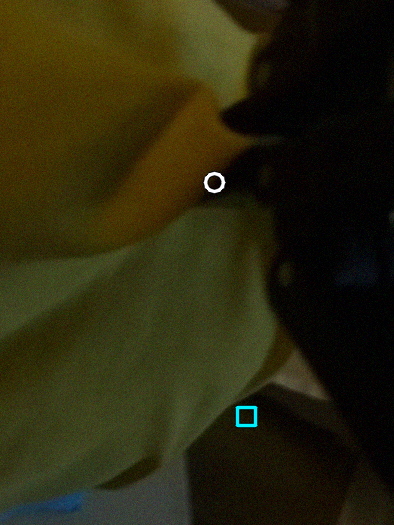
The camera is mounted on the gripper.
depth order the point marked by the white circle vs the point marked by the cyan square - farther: the point marked by the cyan square
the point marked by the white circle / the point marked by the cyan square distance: 107.1 cm
